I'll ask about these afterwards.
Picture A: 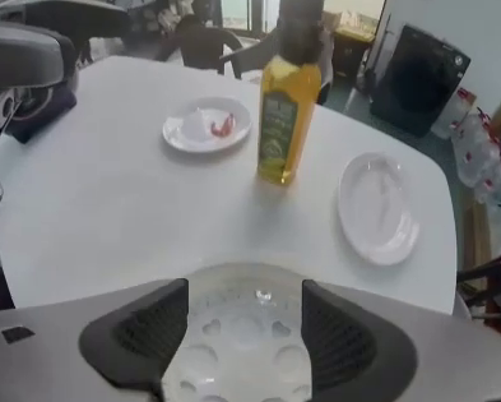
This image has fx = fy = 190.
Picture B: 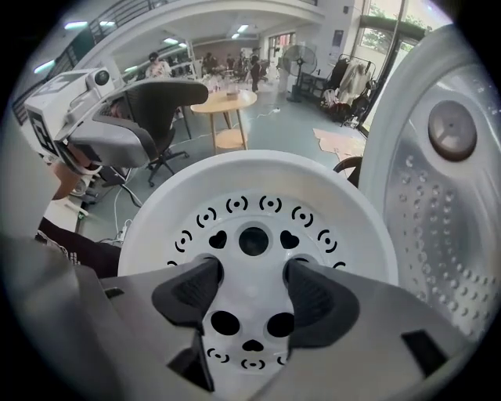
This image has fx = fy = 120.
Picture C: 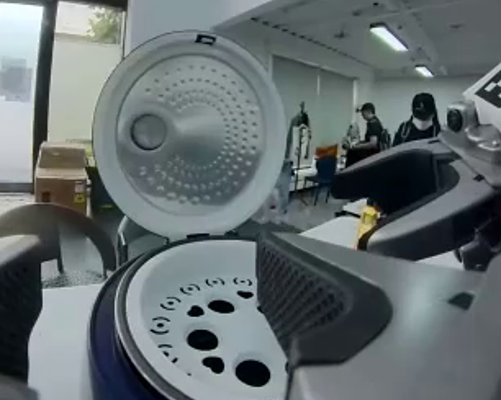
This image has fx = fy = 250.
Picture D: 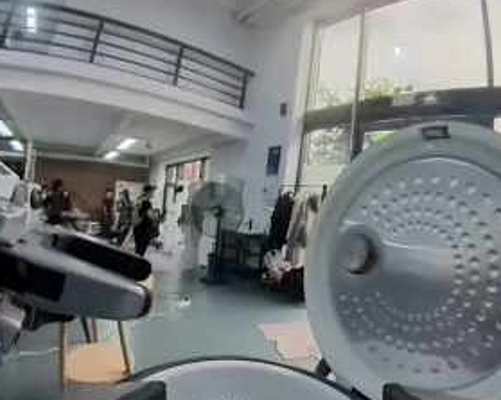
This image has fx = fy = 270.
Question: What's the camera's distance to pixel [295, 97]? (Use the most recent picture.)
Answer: The camera is 4.87 m from pixel [295, 97].

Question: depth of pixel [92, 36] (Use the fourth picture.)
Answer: Close to 4.17 m.

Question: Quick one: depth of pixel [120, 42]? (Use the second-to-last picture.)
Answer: 2.73 m, roughly.

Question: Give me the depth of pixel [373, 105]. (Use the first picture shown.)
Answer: About 1.77 m from the camera.

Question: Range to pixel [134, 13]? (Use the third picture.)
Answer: Around 2.52 m.

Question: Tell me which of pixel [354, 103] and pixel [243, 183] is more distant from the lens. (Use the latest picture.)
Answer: My answer is pixel [243, 183].

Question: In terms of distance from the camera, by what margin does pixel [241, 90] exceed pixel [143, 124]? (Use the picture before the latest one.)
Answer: By about 0.07 m.

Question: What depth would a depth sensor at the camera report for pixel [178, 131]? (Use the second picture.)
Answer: It's roughly 2.11 m from the lens.

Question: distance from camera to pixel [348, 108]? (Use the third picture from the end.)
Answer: I'd say 2.03 m.

